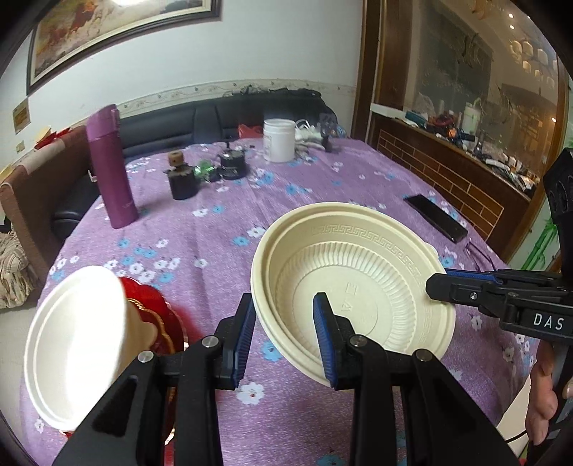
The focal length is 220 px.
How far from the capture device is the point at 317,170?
0.53m

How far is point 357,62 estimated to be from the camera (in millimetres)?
1416

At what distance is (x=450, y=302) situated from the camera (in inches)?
4.59

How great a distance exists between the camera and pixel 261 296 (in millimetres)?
116

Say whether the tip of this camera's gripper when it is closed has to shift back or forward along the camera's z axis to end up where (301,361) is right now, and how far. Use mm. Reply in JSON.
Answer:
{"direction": "back", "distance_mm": 37}

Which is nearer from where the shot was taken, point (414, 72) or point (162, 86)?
point (414, 72)

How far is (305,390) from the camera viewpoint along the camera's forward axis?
17.2 centimetres

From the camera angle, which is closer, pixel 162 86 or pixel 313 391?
pixel 313 391

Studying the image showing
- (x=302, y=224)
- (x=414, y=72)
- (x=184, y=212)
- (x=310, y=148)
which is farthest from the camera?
(x=414, y=72)

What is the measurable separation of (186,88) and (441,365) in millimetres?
1869

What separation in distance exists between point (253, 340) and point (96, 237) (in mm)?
357

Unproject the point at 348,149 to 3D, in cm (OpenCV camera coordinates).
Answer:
(20.4, -29.8, 65.1)

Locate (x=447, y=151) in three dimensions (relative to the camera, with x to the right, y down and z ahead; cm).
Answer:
(79.1, -43.9, 79.7)

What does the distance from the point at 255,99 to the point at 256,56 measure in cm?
41.9

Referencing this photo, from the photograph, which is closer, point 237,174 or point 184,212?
point 184,212

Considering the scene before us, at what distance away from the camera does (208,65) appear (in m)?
1.18

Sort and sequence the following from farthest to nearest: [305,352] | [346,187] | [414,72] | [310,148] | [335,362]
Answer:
[414,72], [310,148], [346,187], [305,352], [335,362]

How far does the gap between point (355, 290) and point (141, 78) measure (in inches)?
75.76

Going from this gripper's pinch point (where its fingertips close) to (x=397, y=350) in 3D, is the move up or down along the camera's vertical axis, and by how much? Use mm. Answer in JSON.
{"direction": "down", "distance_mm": 47}

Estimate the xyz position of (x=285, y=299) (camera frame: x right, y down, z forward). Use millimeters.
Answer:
(0, 43, 158)

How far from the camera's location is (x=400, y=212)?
0.41 meters

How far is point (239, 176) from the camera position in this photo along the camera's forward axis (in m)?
0.48

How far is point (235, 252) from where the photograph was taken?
30.8 centimetres

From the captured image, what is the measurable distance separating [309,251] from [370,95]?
178.7 centimetres

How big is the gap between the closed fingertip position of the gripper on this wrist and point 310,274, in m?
0.05

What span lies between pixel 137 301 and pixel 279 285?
167 millimetres

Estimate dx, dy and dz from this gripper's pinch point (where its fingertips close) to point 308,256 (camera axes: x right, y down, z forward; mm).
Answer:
(19, -22, 49)
